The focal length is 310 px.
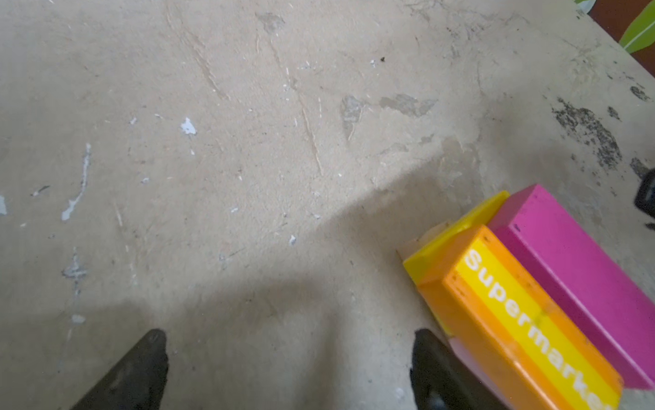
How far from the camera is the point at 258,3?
0.17 m

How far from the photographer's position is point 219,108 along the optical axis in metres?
0.14

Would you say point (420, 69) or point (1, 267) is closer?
point (1, 267)

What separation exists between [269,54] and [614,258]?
8.87 inches

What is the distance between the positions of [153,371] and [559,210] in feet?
0.48

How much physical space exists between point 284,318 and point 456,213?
0.338ft

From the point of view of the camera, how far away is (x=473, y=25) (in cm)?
24.9

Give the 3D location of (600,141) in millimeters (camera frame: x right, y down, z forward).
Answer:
(195, -45, 246)

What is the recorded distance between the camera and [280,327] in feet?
0.39

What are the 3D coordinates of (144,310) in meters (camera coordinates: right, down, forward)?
(-0.064, 0.034, 0.103)

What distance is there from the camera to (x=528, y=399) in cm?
10.4

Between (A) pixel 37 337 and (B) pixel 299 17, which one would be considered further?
(B) pixel 299 17

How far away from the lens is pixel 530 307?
0.11 metres

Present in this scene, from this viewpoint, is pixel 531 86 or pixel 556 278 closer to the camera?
pixel 556 278

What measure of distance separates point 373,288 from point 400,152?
0.234 ft

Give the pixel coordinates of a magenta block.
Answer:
[582, 283]

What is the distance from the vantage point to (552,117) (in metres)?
0.24

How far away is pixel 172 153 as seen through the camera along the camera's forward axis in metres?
0.12
